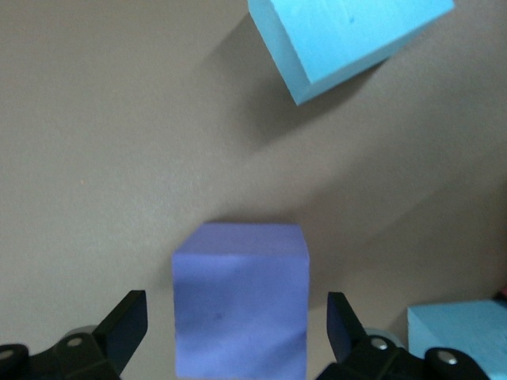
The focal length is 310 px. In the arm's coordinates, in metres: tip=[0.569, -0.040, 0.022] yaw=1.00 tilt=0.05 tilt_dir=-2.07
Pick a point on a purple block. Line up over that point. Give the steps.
Purple block: at (240, 299)
Spot straight below the gripper: (236, 309)
Gap right in the picture ≈ 0.006 m
Gap up in the picture ≈ 0.019 m
Picture right, in the arm's axes = (cos(yaw), sin(yaw)) = (cos(1.00), sin(1.00)) = (0.540, 0.841)
Picture up, in the arm's axes = (-sin(yaw), cos(yaw)) = (-0.841, 0.540)
Move = gap right * picture right + gap up * picture up = 0.006 * (0.540, 0.841) + 0.019 * (-0.841, 0.540) = (-0.013, 0.015) m
New position = tip + move = (0.569, -0.040) + (-0.013, 0.015) = (0.556, -0.025) m
Distance to move = sqrt((-0.013)^2 + 0.015^2) = 0.01985 m
Lined up before moving (within 0.02 m)? 0.01985 < 0.02, so yes
